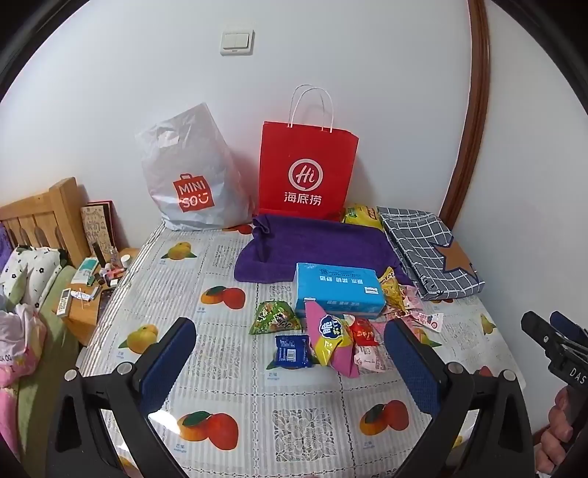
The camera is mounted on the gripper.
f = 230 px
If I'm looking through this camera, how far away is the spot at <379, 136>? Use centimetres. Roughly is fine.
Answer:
58 centimetres.
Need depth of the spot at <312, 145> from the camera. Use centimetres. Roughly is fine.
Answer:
48 centimetres.
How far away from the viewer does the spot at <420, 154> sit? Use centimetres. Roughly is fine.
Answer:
61 centimetres.
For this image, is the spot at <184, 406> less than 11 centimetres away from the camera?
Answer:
No.
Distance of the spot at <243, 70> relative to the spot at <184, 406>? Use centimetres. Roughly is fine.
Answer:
73 centimetres.
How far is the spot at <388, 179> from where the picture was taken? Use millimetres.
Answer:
668 millimetres.
